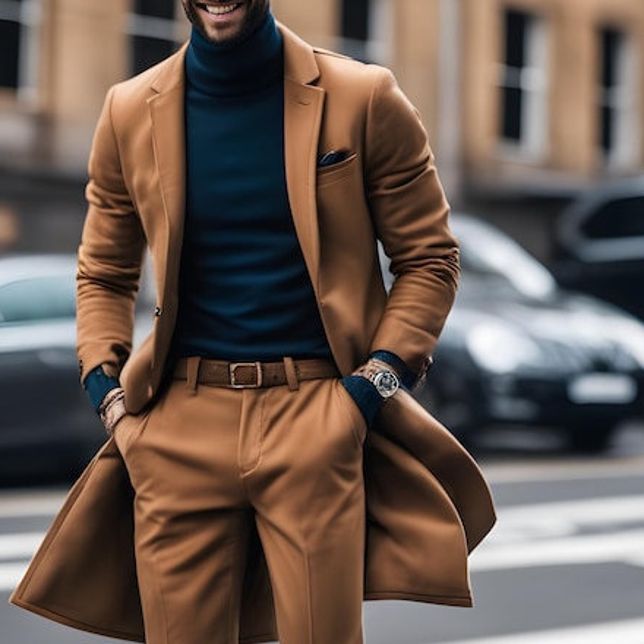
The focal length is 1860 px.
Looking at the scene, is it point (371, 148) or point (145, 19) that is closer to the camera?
point (371, 148)

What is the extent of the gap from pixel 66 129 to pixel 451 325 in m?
7.87

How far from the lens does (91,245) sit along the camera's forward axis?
353 centimetres

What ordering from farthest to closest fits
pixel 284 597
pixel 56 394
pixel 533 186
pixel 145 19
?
1. pixel 533 186
2. pixel 145 19
3. pixel 56 394
4. pixel 284 597

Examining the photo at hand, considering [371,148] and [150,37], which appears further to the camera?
[150,37]

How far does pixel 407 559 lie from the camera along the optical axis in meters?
3.39

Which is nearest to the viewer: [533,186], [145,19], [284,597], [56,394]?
[284,597]

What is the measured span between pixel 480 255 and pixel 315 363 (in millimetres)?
10257

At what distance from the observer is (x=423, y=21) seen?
23446 mm

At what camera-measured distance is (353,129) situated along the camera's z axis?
3.31m

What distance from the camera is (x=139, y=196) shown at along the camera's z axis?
11.1 ft

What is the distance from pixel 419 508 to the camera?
3.41m

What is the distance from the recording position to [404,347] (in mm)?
3292

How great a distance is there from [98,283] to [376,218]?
1.83 ft

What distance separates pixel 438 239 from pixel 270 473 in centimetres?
53

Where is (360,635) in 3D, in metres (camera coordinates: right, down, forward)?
(0.07, 0.56, 3.30)

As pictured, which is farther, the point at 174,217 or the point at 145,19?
the point at 145,19

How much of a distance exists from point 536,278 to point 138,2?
7.99m

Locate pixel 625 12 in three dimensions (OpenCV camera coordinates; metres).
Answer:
(4.39, -4.47, 26.88)

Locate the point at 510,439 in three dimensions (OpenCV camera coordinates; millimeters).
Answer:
(1460, 915, 14472)

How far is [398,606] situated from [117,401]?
379 cm

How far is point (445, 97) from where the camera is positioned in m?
23.7

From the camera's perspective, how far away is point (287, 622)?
3244 mm
